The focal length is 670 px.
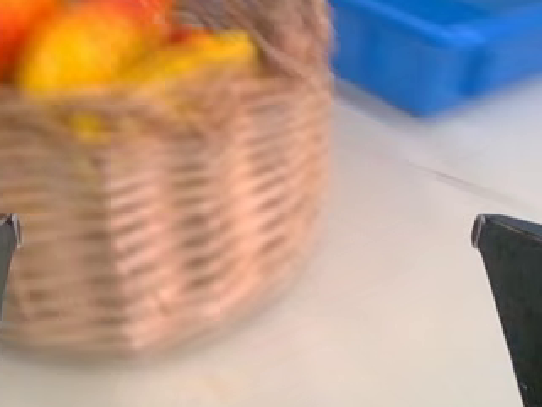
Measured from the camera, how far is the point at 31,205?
188mm

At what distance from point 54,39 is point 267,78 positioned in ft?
0.29

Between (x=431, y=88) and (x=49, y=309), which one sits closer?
(x=49, y=309)

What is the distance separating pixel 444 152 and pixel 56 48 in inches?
8.70

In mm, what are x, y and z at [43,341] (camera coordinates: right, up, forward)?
(-78, -47, 223)

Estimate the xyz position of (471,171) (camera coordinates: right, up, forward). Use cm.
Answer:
(10.4, 1.7, 35.7)

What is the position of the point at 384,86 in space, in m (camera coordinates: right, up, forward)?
(0.069, 0.072, 0.418)

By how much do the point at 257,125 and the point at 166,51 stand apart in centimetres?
6.6

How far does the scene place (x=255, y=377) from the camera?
232mm

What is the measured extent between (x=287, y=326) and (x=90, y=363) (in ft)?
0.24

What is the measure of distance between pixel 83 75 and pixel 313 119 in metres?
0.08

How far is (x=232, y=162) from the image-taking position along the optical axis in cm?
20.7

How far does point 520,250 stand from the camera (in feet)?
0.31

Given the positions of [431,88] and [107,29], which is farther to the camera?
[431,88]

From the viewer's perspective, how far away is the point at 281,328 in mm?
251

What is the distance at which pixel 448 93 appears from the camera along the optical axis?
0.41 metres

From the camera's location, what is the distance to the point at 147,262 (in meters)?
0.21

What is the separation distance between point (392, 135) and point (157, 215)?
0.705ft

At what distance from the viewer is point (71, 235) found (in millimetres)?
195

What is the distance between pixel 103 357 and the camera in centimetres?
23.3
